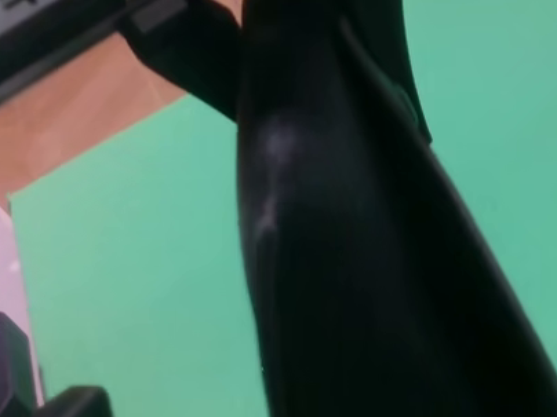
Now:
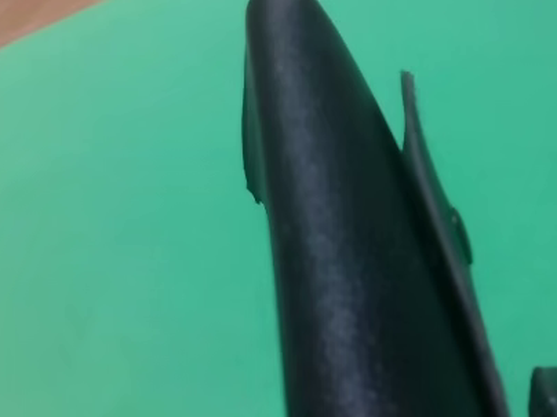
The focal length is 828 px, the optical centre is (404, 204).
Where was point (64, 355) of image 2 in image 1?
[178, 389]
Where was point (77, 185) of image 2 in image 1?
[178, 247]
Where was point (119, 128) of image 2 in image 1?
[209, 197]
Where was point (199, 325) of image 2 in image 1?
hidden
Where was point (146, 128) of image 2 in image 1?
[233, 194]
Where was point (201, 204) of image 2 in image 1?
hidden
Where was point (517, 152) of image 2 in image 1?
out of view
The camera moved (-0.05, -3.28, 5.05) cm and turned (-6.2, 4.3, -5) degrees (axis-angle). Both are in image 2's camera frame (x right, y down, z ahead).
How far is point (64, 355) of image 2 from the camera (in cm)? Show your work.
In image 1: (178, 389)
Lens distortion: small
With the camera's turn undone = (178, 389) rotated by (6.2, -4.3, 5) degrees = (103, 277)
Parallax in y = 277 - 355 = -78 px
Pixels from centre = 277 - 204 = 73 px
Depth = (focal length * move down - pixels from centre * move ahead) / parallax = (828 * (-3.28) - 73 * 5.05) / (-78) = (-2715.84 - 368.65) / (-78) = -3084.49 / (-78) = 39.5 cm
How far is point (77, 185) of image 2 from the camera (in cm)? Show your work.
In image 1: (178, 247)
Lens distortion: small
With the camera's turn undone = (178, 247) rotated by (6.2, -4.3, 5) degrees = (110, 134)
Parallax in y = 134 - 185 = -51 px
Pixels from centre = 134 - 204 = -70 px
Depth = (focal length * move down - pixels from centre * move ahead) / parallax = (828 * (-3.28) - (-70) * 5.05) / (-51) = (-2715.84 - (-353.5)) / (-51) = -2362.34 / (-51) = 46.3 cm
